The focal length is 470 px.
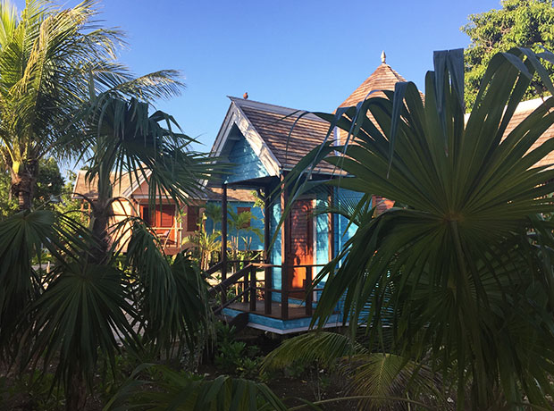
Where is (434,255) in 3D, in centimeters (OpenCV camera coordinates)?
(78, 24, 230)

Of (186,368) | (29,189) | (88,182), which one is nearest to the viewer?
(88,182)

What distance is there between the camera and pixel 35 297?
14.9 ft

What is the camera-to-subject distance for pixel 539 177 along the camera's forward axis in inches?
81.0

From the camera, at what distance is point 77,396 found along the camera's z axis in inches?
193

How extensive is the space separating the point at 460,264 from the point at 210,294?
14.1 ft

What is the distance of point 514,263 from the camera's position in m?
2.31

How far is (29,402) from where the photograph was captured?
6332 mm

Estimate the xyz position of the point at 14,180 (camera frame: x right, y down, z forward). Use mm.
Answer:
(-3888, -364, 6902)

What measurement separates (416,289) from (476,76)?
69.8 ft

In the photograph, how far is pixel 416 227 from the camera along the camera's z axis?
228 cm

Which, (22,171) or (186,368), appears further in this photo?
(186,368)

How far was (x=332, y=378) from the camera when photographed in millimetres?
7285

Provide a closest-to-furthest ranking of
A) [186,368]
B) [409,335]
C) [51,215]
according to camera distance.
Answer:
[409,335]
[51,215]
[186,368]

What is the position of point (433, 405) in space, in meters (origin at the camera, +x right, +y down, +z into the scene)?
(1.47, 1.87, 4.37)

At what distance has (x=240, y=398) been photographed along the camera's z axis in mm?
2139

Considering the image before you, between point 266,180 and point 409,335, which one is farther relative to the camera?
point 266,180

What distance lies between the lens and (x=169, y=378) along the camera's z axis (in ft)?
8.51

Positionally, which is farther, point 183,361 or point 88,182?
point 183,361

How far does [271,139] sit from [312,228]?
2.49 metres

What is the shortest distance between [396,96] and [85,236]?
3.50 meters

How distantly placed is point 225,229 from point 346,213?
20.1ft

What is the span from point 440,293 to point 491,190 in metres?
0.80
